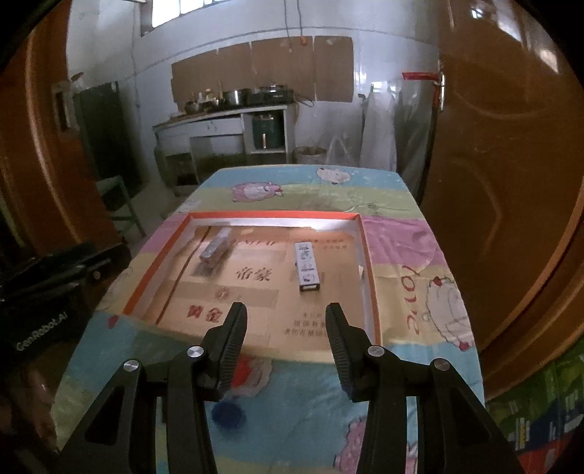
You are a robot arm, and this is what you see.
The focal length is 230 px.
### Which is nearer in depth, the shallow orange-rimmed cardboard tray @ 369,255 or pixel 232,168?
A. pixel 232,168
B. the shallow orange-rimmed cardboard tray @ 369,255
B

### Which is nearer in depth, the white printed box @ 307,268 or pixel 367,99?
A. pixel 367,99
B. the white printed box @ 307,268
B

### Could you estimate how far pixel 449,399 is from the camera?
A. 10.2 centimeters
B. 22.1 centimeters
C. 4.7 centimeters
C

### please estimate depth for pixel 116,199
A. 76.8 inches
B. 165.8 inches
A

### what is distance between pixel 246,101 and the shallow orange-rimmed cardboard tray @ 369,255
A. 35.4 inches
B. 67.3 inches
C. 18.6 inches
B

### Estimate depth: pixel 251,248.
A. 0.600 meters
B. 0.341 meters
B

